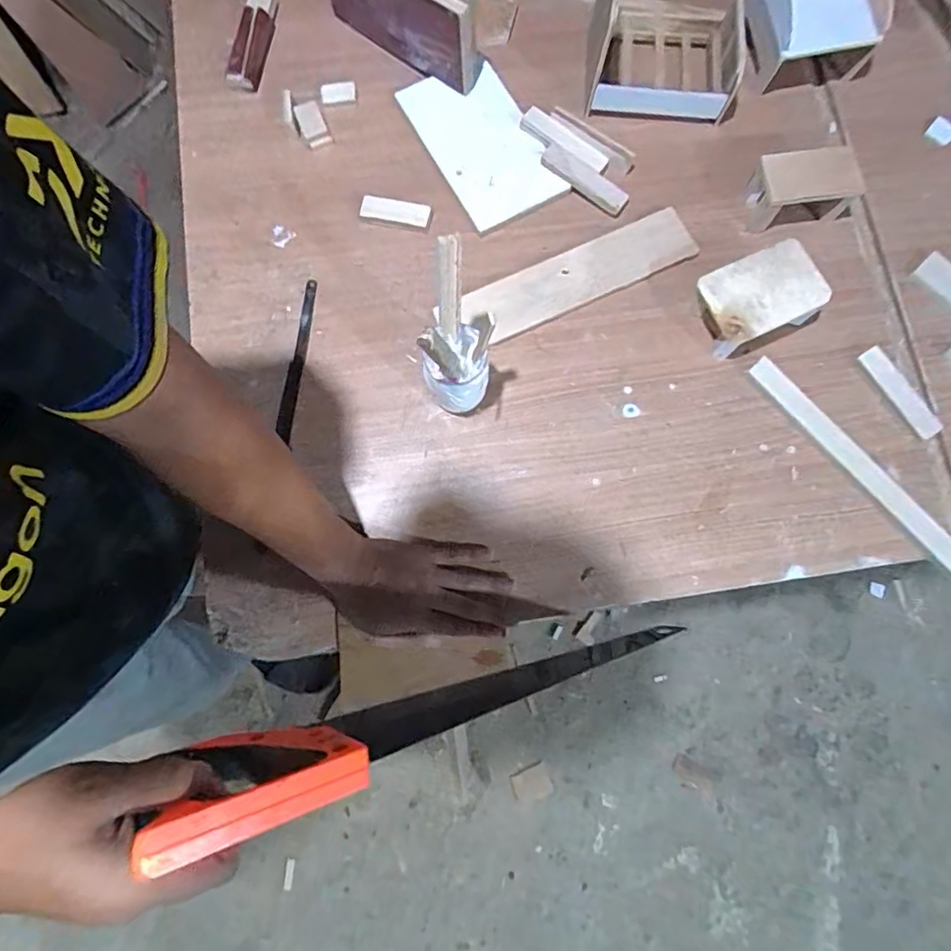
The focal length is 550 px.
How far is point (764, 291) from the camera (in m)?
0.567
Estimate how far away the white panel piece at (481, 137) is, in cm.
65.2
